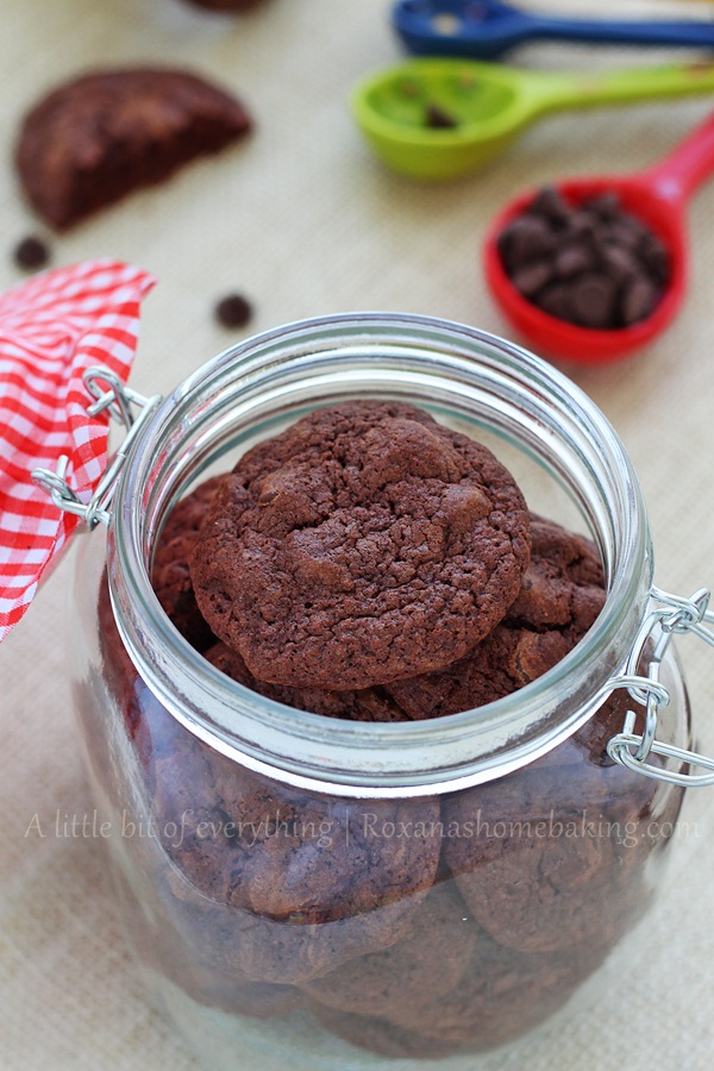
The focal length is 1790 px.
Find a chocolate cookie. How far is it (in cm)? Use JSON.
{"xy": [359, 547], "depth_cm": 30.8}
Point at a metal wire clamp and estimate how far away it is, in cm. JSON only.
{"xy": [124, 415], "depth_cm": 34.6}
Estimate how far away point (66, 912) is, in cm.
38.4
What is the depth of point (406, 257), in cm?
50.2
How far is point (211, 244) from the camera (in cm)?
50.2
